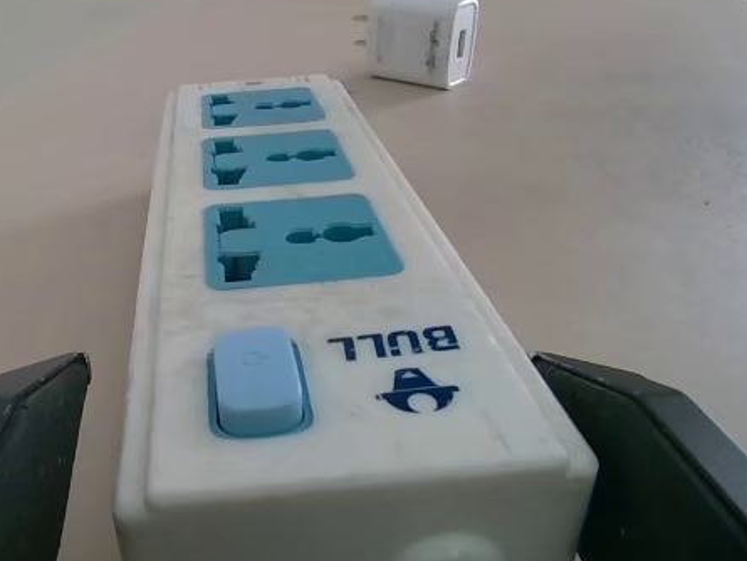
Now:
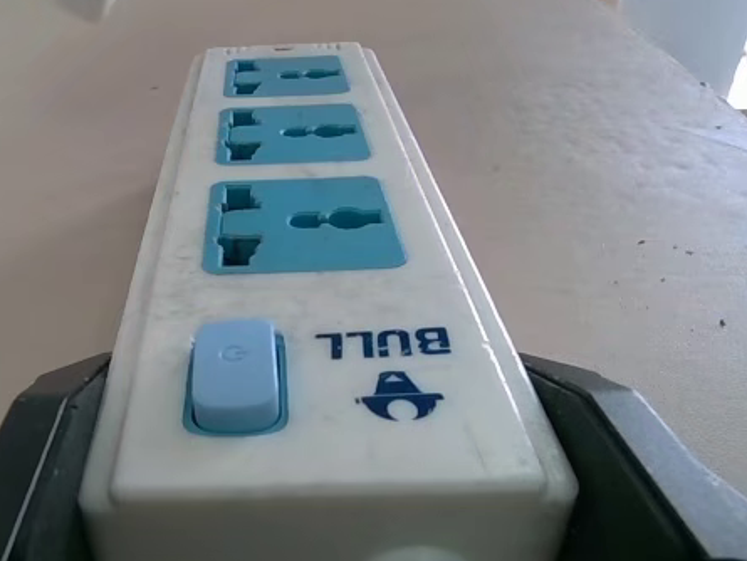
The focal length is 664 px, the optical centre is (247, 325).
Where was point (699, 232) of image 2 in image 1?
out of view
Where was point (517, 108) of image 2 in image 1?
[730, 157]
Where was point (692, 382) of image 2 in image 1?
out of view
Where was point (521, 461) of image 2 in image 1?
moved
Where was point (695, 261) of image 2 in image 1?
out of view
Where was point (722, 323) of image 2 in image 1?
out of view
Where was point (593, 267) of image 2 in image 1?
out of view
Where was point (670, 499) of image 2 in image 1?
on the gripper
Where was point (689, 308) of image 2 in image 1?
out of view
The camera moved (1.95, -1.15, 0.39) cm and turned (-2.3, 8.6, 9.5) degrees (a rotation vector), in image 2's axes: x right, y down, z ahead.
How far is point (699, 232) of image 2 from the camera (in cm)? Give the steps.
Same point in image 1: out of view, so can't triangulate
Depth by eye: about 16.8 cm
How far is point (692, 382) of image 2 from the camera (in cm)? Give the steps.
Same point in image 1: out of view, so can't triangulate
Depth by eye: about 12.7 cm
